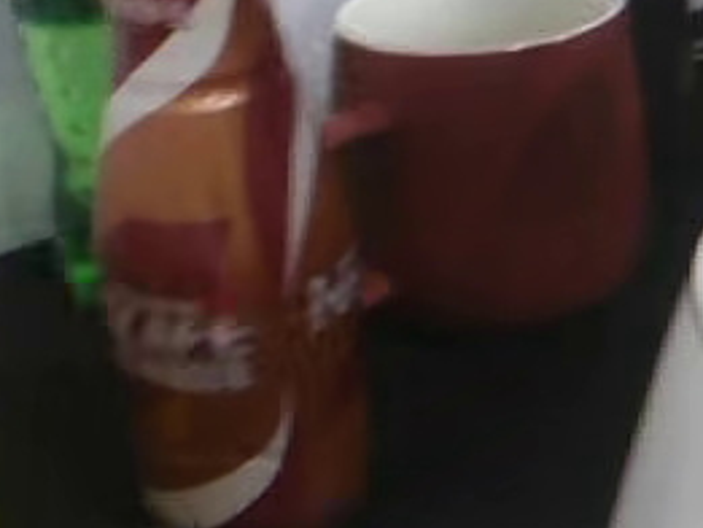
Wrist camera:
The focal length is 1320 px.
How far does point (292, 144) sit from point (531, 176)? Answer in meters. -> About 0.102 m, straight-line.
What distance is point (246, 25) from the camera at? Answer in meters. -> It's roughly 0.254 m from the lens.
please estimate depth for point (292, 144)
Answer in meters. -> The camera is 0.263 m from point (292, 144).
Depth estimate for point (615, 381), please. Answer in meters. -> Estimated at 0.335 m.
